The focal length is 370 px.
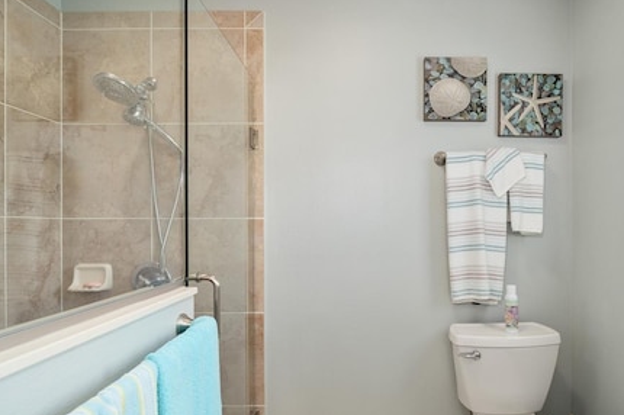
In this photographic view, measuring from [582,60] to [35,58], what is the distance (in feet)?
6.30

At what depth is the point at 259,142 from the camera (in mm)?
1746

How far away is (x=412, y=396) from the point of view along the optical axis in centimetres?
158

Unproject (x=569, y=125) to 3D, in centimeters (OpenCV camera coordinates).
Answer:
(119, -37, 157)

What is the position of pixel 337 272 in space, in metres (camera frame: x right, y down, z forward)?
(0.13, 0.30, 1.67)

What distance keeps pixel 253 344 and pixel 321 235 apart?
0.59 meters

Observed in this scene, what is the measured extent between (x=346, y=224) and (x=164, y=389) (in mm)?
1095

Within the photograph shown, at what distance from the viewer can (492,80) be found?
1.63 meters

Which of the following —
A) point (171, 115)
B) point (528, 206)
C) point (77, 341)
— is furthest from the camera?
point (528, 206)

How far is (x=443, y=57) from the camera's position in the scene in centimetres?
165

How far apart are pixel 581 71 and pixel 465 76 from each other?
0.50 m

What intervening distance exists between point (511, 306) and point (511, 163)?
618mm

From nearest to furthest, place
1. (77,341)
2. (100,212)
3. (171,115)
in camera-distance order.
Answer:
(77,341)
(100,212)
(171,115)

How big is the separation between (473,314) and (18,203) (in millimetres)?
1613

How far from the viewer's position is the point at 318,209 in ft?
5.58

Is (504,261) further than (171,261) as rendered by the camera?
Yes

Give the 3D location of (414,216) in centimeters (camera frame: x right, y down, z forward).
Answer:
(48, 5, 164)

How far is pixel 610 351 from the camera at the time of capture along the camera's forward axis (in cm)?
126

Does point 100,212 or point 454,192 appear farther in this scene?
point 454,192

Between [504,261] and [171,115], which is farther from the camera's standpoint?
[504,261]

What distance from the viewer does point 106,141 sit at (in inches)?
40.4

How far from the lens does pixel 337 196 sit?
5.55ft

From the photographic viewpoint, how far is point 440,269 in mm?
1612
